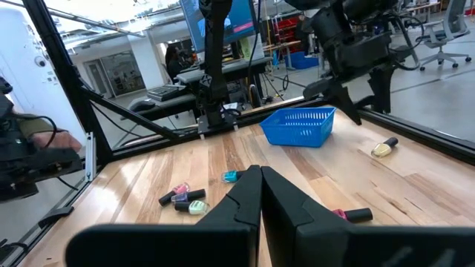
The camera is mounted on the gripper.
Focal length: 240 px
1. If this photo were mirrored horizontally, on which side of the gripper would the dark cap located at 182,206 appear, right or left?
right
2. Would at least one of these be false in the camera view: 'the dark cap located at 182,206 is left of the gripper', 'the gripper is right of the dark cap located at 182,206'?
no
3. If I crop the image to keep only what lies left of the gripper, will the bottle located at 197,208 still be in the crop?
yes
